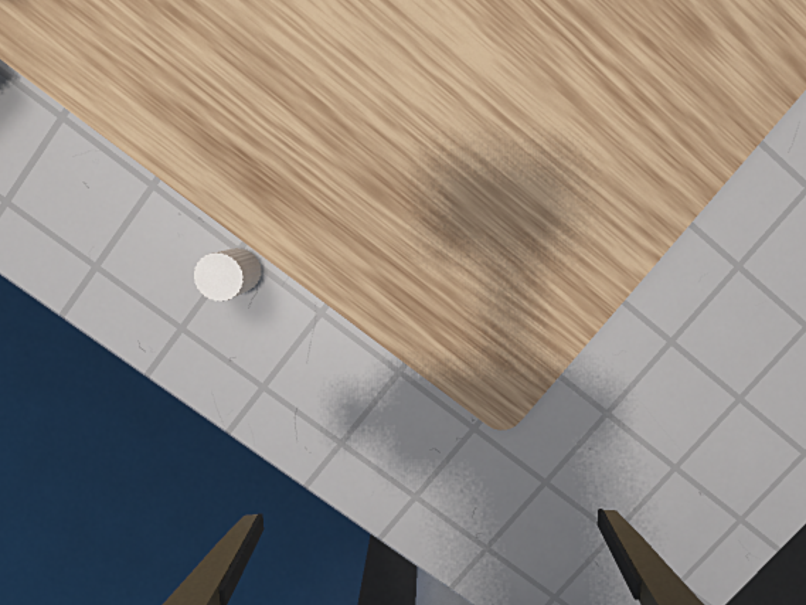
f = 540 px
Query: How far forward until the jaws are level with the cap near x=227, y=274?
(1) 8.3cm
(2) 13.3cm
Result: (1) 8.3cm
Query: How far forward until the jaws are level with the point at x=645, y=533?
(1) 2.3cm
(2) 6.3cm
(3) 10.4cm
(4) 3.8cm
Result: (3) 10.4cm
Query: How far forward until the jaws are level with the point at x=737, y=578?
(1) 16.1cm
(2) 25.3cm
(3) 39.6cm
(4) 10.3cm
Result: (4) 10.3cm
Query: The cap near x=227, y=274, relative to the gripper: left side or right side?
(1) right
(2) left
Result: (2) left
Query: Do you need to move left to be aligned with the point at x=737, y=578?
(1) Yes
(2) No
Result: (2) No
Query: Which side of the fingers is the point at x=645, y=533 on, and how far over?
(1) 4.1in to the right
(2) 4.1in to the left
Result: (1) 4.1in to the right
